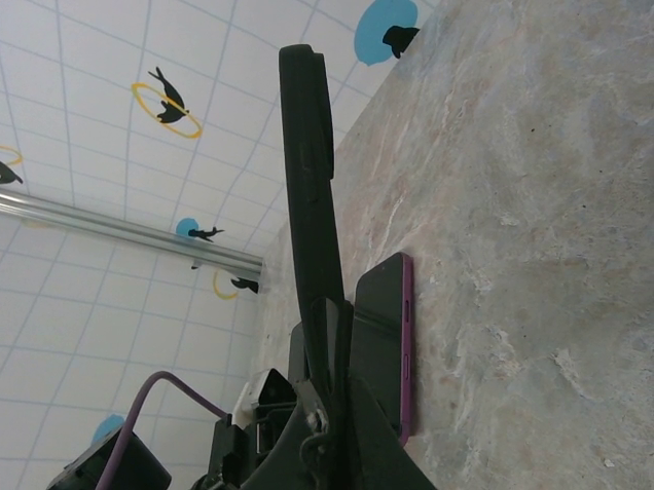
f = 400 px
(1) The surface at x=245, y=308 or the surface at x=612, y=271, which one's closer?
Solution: the surface at x=612, y=271
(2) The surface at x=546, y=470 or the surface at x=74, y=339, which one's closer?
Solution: the surface at x=546, y=470
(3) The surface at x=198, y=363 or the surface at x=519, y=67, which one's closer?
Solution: the surface at x=519, y=67
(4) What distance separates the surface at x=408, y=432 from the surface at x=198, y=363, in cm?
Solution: about 58.4 cm
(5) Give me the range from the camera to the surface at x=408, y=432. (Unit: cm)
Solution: about 26.8 cm
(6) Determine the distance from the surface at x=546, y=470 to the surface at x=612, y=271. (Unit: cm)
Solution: about 9.4 cm
